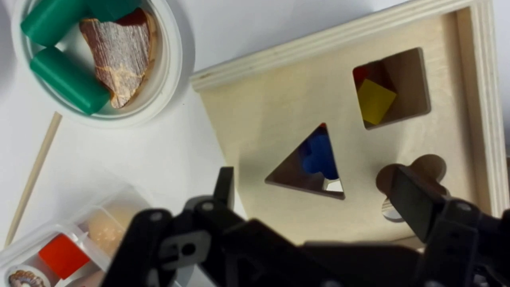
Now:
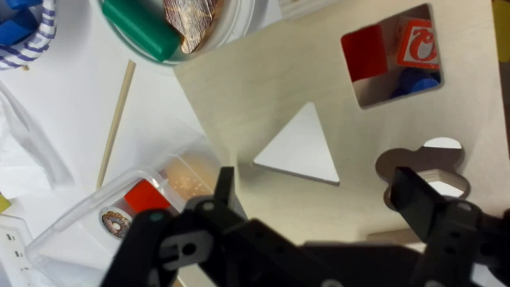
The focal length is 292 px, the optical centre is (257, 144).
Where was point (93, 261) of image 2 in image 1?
out of view
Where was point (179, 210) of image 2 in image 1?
[99, 263]
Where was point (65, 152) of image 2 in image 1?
out of view
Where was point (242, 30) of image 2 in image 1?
[170, 90]
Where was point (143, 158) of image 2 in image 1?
[63, 210]
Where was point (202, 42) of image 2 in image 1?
[132, 99]
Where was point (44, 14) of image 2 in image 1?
out of view
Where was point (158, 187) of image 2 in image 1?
[77, 241]
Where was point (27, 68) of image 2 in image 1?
out of view
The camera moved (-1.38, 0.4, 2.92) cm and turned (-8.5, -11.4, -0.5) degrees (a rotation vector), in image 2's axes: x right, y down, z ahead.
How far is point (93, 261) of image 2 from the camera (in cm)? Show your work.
Match in image 1: out of view, so can't triangulate
Estimated depth: about 47.3 cm
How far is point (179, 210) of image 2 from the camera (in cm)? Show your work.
Match in image 1: (99, 263)
Lens distortion: small
With the camera's turn undone = (99, 263) rotated by (8.5, 11.4, 0.5) degrees = (172, 207)
Disparity in x = 172 - 179 = -7 px, too small to triangulate
Estimated depth: about 21.4 cm
